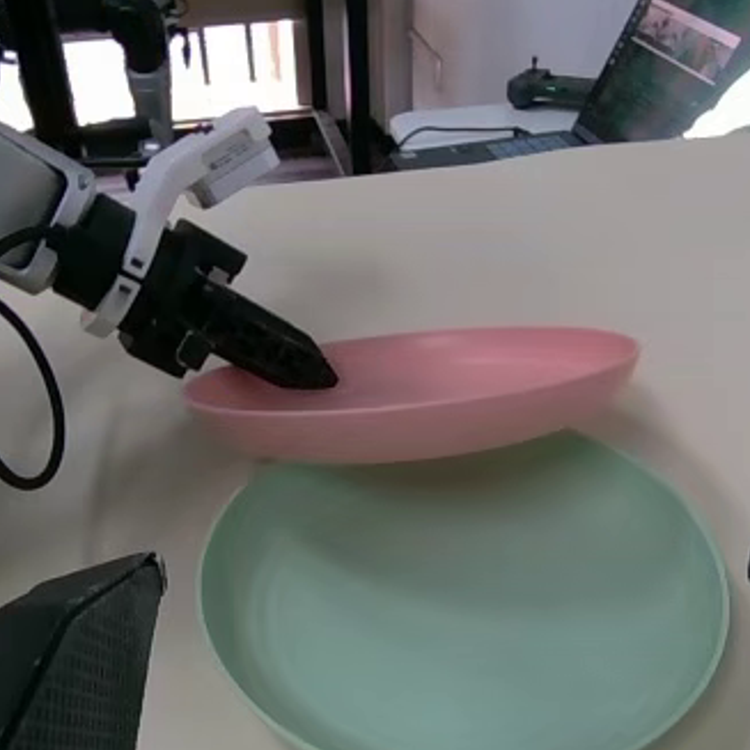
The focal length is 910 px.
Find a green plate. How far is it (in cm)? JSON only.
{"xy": [480, 625], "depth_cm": 32.5}
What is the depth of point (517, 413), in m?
0.325
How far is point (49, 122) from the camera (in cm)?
116.9
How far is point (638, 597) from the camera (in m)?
0.328
